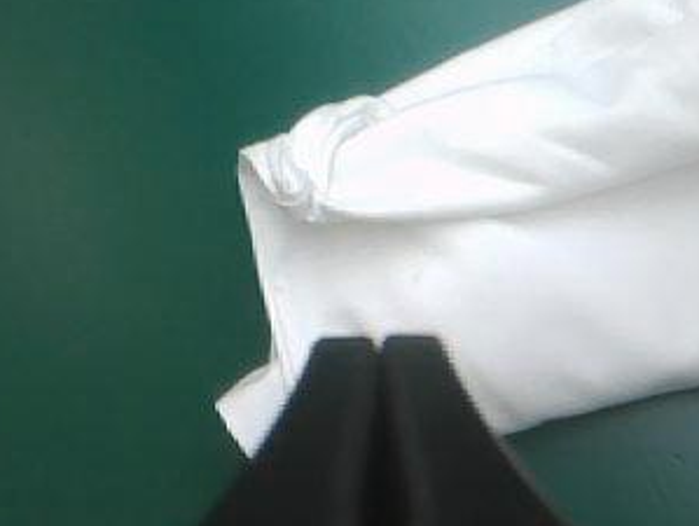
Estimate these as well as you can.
(1) how far away is pixel (127, 524) from the camera in this shot
Solution: Roughly 44.2 centimetres from the viewpoint.
(2) which is nearer, pixel (632, 223) or pixel (47, 113)
Solution: It's pixel (632, 223).
(3) Could you check if pixel (389, 87) is closer to the camera than 90 centimetres? Write 1 for yes and 0 for no.
Solution: 1
(4) Quick sanity check: pixel (29, 75) more than 90 centimetres out from the camera? Write 1 for yes and 0 for no.
Solution: 0
